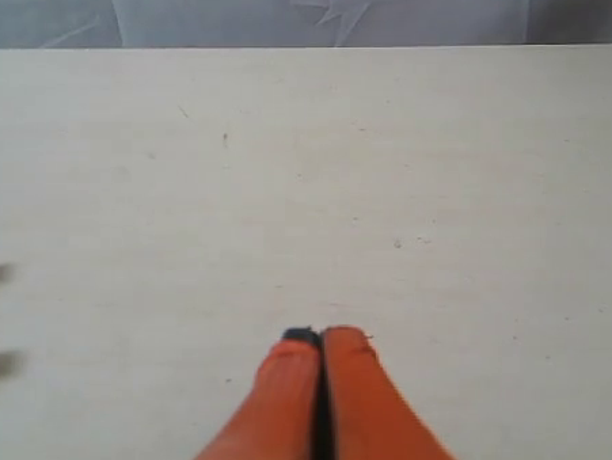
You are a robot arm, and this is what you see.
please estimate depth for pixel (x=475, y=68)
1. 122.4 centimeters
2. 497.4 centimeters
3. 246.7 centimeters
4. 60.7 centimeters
4.
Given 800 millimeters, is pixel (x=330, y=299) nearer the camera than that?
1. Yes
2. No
1.
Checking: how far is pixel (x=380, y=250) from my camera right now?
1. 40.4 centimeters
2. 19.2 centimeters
1.
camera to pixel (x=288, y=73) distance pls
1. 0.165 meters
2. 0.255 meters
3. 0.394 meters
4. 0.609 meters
4.
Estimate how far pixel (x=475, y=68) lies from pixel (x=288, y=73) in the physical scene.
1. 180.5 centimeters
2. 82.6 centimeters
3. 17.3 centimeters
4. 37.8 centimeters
3.
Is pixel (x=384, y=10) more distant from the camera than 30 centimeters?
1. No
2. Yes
2.
